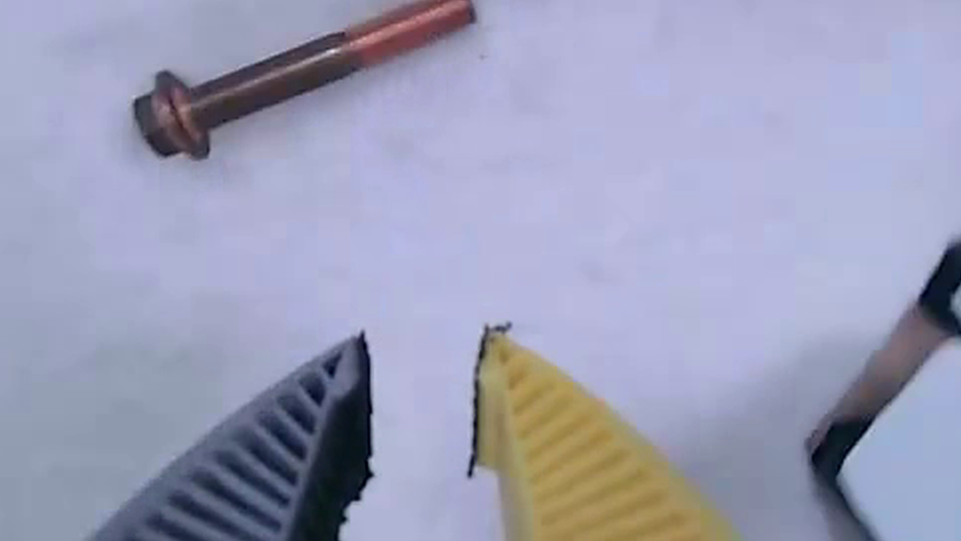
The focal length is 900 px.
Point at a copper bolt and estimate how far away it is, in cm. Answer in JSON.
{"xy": [297, 70], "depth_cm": 19.7}
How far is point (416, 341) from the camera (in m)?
0.23
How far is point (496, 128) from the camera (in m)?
0.21
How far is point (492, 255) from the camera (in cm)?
21.9
